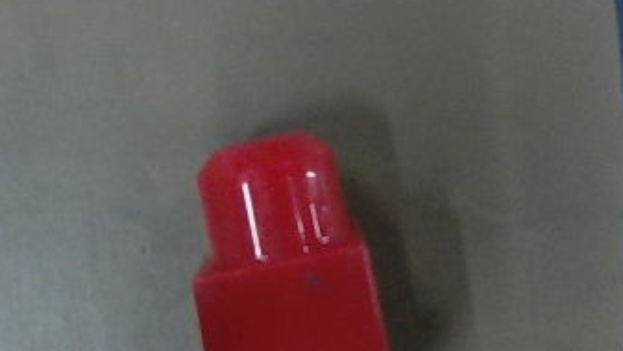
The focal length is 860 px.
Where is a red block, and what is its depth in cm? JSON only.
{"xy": [294, 338], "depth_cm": 14.5}
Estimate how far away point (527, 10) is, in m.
0.179
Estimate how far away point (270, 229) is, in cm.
15.2
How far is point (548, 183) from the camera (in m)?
0.177
